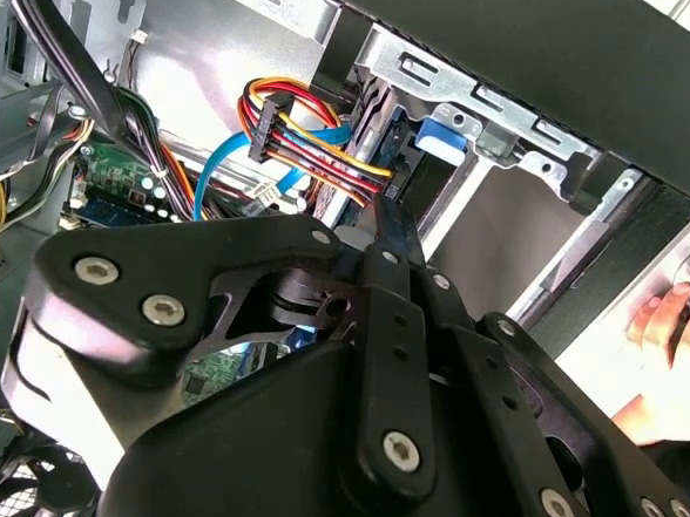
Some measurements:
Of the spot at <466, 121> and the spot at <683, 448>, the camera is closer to the spot at <466, 121>.
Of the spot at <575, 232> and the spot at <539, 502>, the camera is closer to the spot at <539, 502>.
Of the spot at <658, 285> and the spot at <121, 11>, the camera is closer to the spot at <121, 11>.
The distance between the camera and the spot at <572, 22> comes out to 122 mm.
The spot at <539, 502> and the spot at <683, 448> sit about 610 mm from each other.
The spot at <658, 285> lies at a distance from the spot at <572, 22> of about 332 mm.
